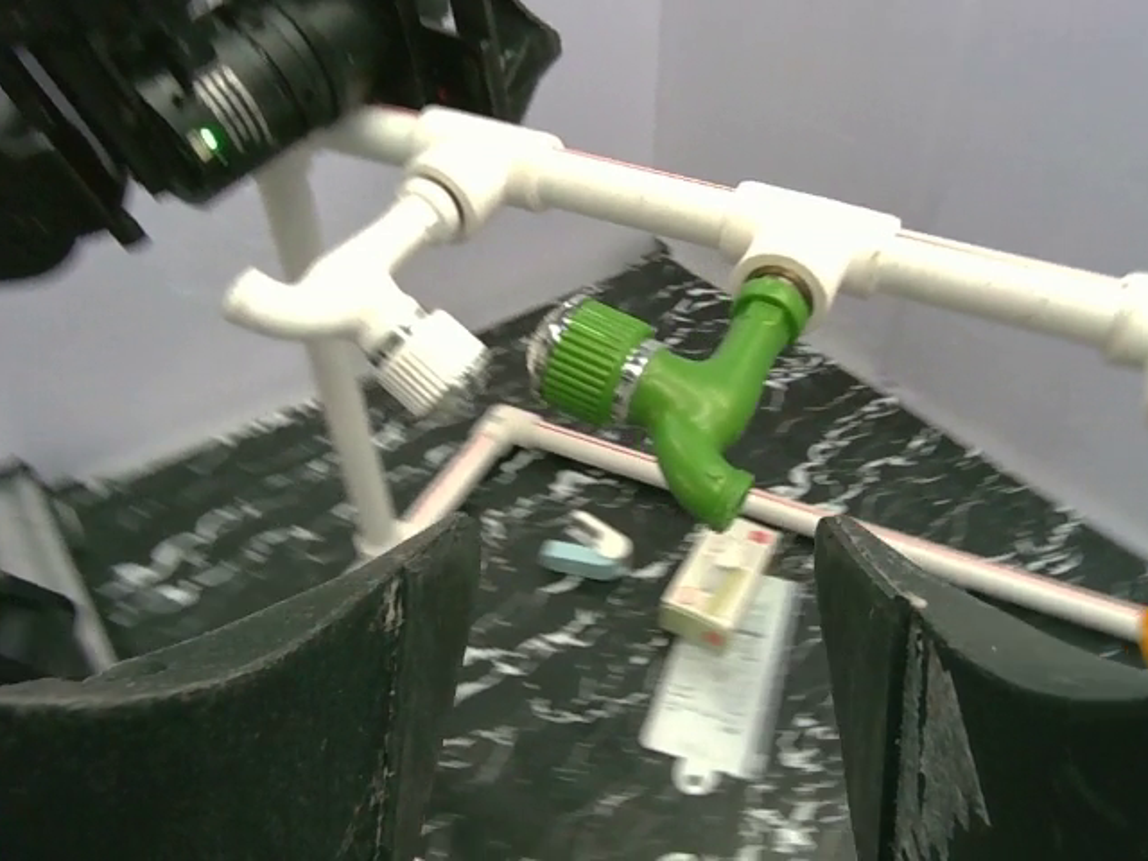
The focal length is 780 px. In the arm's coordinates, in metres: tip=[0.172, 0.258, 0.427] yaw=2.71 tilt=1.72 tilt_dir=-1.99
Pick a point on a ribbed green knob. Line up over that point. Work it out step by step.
Ribbed green knob: pixel (596, 339)
Going straight down, the gripper lands: below the picture
Gap right in the picture ~ -0.017 m
Gap up in the picture ~ 0.098 m
Picture right, in the arm's axes = (cos(yaw), sin(yaw)) = (cos(2.71), sin(2.71)) = (-0.908, 0.418)
Picture up, in the arm's axes = (-sin(yaw), cos(yaw)) = (-0.418, -0.908)
Move = gap right * picture right + gap up * picture up = -0.017 * (-0.908, 0.418) + 0.098 * (-0.418, -0.908) = (-0.026, -0.096) m
Goal = tip + move = (0.172, 0.258) + (-0.026, -0.096) = (0.146, 0.162) m
Distance to move = sqrt((-0.026)**2 + (-0.096)**2) = 0.099 m
Lined up to begin with (within 0.02 m)? 0.099 >= 0.02, so no
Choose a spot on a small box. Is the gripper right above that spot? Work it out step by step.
Small box: pixel (707, 600)
Going straight down, the gripper lands: below the picture
Gap right in the picture ~ 0.053 m
Gap up in the picture ~ 0.259 m
Picture right, in the arm's axes = (cos(yaw), sin(yaw)) = (cos(2.71), sin(2.71)) = (-0.908, 0.418)
Picture up, in the arm's axes = (-sin(yaw), cos(yaw)) = (-0.418, -0.908)
Move = gap right * picture right + gap up * picture up = 0.053 * (-0.908, 0.418) + 0.259 * (-0.418, -0.908) = (-0.156, -0.213) m
Goal = tip + move = (0.172, 0.258) + (-0.156, -0.213) = (0.016, 0.045) m
Distance to move = sqrt((-0.156)**2 + (-0.213)**2) = 0.264 m
Lined up (within 0.02 m)? 0.264 >= 0.02, so no
